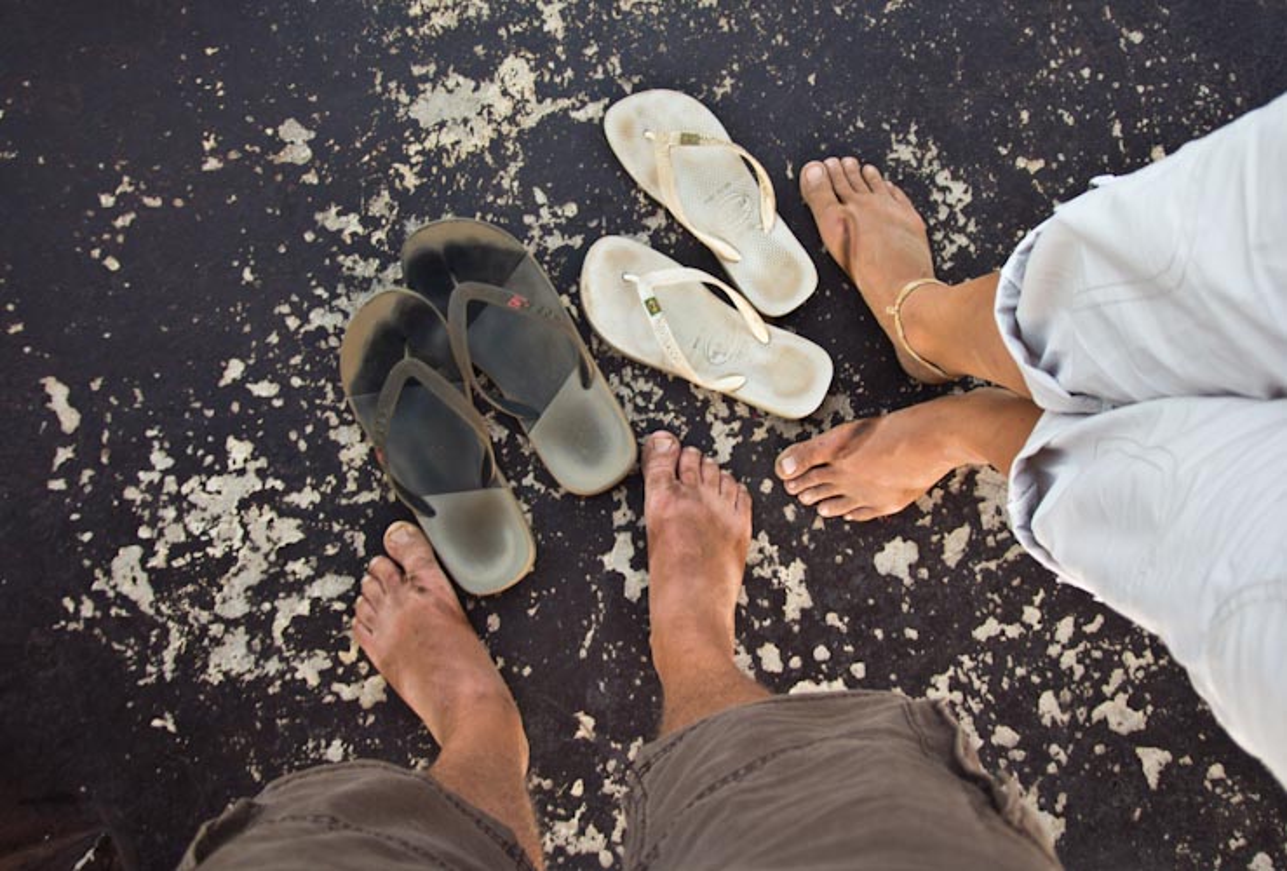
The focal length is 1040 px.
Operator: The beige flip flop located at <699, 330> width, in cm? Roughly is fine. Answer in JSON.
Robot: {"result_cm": 10}
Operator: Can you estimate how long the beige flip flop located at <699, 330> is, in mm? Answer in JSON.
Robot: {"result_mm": 254}
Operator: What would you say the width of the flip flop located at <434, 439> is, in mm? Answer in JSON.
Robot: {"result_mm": 96}
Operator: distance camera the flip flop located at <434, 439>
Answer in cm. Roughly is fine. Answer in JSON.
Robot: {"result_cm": 93}
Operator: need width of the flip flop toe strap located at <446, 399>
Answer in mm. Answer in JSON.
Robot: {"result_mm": 86}
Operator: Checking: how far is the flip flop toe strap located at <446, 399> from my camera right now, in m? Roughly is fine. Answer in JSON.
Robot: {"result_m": 0.89}
